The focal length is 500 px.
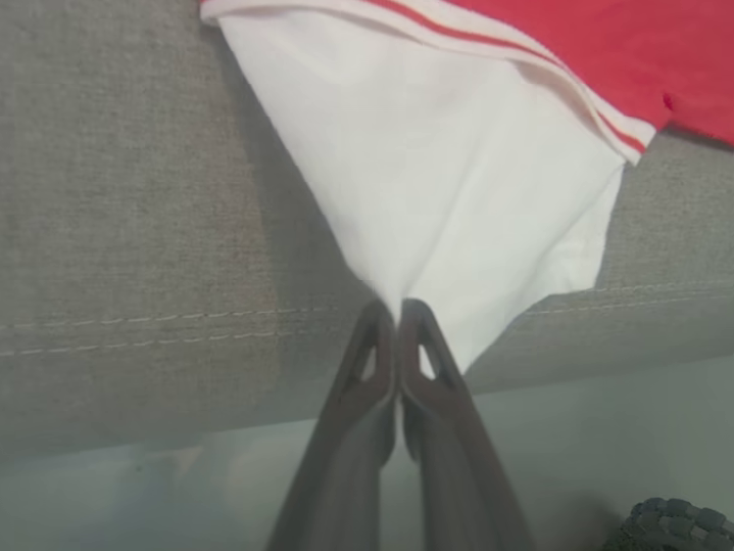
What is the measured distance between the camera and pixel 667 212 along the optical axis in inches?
8.67

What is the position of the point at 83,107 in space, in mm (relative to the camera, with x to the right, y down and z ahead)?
(-74, -44, 136)

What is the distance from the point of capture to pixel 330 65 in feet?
0.48

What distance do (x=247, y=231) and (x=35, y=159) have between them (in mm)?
55

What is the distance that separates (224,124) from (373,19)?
54 mm

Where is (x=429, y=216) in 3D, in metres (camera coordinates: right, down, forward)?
(0.017, -0.016, 0.137)

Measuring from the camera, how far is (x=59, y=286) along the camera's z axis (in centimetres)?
13.6

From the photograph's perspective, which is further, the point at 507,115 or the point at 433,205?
the point at 507,115

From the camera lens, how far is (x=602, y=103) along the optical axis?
0.18 m

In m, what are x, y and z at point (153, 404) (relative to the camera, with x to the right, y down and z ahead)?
(-0.065, 0.039, 0.157)

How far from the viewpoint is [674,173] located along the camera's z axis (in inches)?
8.76

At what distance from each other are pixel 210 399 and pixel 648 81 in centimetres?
21.3

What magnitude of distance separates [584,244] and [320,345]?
0.10 m

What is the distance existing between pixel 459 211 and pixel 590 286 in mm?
77

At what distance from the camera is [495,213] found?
152 millimetres

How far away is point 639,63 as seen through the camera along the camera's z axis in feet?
0.67

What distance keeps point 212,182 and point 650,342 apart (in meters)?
0.21

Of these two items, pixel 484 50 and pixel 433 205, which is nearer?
pixel 433 205

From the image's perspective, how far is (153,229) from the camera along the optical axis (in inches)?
5.63

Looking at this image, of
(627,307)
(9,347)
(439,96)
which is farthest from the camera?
(627,307)

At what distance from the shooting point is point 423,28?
0.15m

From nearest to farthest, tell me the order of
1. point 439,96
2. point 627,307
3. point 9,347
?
point 9,347
point 439,96
point 627,307

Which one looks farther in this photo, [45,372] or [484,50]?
[484,50]
